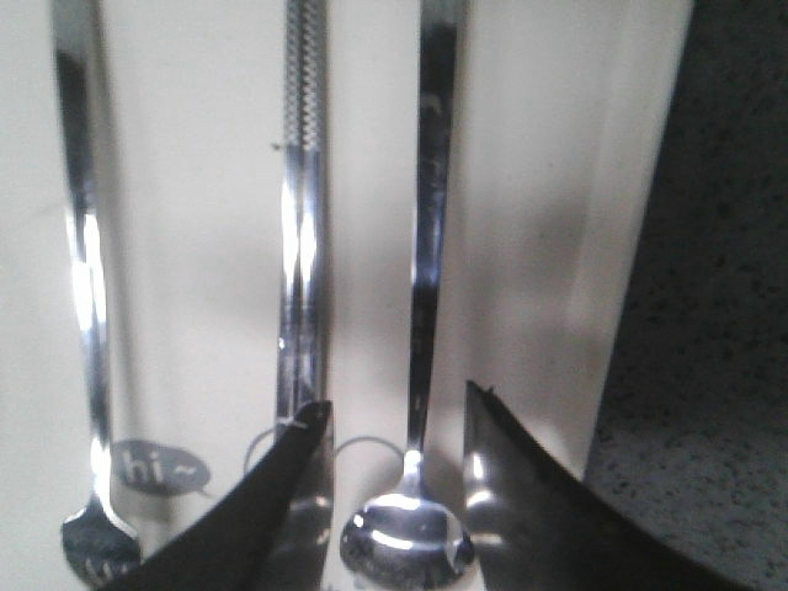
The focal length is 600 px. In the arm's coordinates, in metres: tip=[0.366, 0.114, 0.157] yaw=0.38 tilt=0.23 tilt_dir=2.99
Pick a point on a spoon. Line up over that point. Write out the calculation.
Spoon: pixel (403, 541)
Spot straight below the gripper: (432, 373)
Gap right in the picture ≈ -0.008 m
Gap up in the picture ≈ -0.044 m
Picture right, in the arm's axes = (cos(yaw), sin(yaw)) = (cos(0.38), sin(0.38)) = (0.929, 0.371)
Picture up, in the arm's axes = (-sin(yaw), cos(yaw)) = (-0.371, 0.929)
Move = gap right × picture right + gap up × picture up = -0.008 × (0.929, 0.371) + (-0.044) × (-0.371, 0.929) = (0.009, -0.044) m
New position = tip + move = (0.366, 0.114) + (0.009, -0.044) = (0.375, 0.070) m
Distance to move = √(0.009² + (-0.044)²) = 0.045 m
Lined up already (within 0.02 m)? 0.045 ≥ 0.02, so no
